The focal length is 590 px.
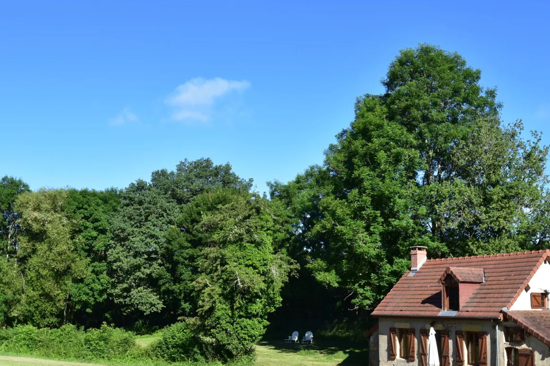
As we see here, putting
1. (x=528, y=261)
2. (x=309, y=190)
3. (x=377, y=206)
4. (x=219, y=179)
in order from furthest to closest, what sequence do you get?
(x=219, y=179)
(x=309, y=190)
(x=377, y=206)
(x=528, y=261)

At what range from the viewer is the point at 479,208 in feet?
118

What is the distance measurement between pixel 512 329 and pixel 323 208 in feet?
61.4

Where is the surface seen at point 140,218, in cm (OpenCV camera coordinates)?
(-1208, 319, 5367)

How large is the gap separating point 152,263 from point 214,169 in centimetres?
2256

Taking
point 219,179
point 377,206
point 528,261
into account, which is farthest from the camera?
point 219,179

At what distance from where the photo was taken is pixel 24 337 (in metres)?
37.5

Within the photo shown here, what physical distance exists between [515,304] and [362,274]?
13.6 m

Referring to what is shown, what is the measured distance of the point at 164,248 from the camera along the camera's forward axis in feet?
172

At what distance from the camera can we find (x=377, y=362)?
33.2 meters

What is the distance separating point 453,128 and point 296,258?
23.7m

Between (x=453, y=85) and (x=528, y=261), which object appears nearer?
(x=528, y=261)

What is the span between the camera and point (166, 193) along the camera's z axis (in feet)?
200

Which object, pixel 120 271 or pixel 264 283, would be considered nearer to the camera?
pixel 264 283

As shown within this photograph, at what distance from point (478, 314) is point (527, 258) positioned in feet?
13.0

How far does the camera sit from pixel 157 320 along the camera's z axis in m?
57.0

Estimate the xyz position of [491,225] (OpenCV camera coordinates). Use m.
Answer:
(13.01, 2.58, 35.41)

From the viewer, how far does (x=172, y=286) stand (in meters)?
51.5

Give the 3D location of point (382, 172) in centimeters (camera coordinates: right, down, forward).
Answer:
(710, -68, 3920)

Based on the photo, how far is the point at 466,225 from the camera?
36255mm

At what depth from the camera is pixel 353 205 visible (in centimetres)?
3948

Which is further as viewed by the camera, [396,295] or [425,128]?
[425,128]

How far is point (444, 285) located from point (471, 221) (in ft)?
29.2
